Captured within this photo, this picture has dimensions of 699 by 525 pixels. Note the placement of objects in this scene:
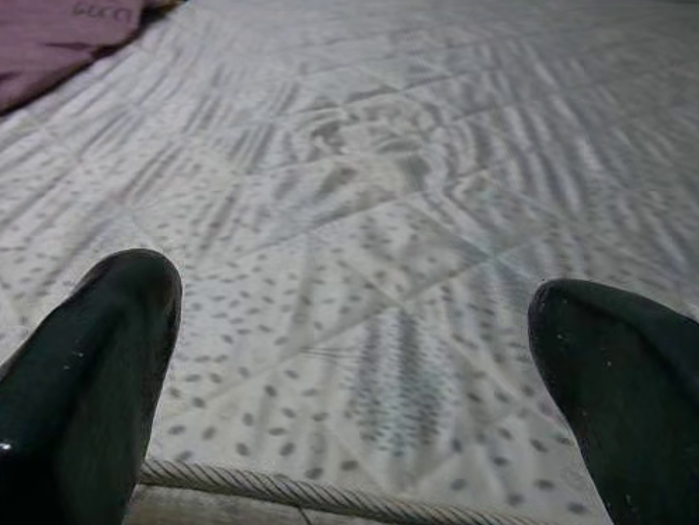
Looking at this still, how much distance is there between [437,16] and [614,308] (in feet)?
3.255

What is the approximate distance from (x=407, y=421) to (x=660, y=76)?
76.2 centimetres

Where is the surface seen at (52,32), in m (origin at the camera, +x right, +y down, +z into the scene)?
(-0.371, -0.286, 0.693)

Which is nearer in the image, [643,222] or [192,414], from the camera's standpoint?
[192,414]

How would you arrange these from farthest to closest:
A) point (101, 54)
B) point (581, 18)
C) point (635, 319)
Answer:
point (581, 18)
point (101, 54)
point (635, 319)

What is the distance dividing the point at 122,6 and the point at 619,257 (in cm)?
71.3

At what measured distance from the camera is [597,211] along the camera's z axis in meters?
0.495

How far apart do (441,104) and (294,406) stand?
456 millimetres

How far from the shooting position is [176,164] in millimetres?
490

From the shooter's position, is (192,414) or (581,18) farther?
(581,18)

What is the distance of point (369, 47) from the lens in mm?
804

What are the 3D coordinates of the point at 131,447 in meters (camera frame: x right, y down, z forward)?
(-0.031, 0.026, 0.079)

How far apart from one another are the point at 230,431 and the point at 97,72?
0.533 meters

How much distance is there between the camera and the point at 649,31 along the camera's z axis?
3.406 ft

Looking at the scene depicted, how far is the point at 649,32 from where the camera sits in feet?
3.406

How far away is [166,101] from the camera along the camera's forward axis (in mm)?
597

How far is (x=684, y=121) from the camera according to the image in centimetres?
69.6

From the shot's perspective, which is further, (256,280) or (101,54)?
(101,54)

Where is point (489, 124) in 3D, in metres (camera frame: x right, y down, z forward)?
(0.149, -0.149, 0.622)

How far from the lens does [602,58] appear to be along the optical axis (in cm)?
87.6

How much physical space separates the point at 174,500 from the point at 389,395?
0.392 ft

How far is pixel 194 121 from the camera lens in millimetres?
564

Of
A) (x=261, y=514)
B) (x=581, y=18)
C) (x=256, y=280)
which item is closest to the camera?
(x=261, y=514)
